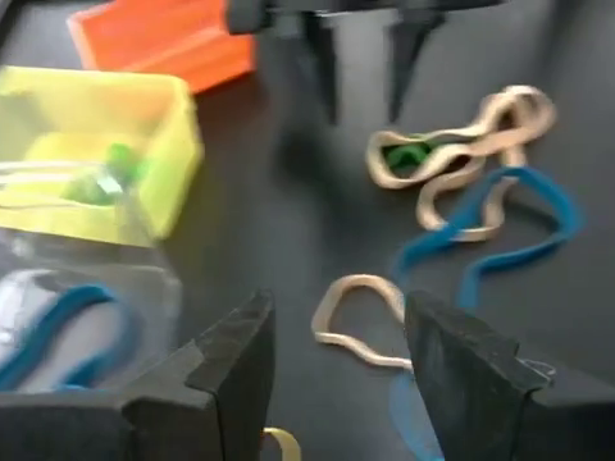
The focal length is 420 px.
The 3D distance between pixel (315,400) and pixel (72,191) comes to 19.4 centimeters.
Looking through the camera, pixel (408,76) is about 27.9 centimeters away.
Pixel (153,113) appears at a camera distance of 34.8 centimeters.
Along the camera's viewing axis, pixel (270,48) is 43.1 centimeters out.
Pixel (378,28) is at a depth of 43.2 centimeters.
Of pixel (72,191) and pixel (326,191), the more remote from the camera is pixel (326,191).
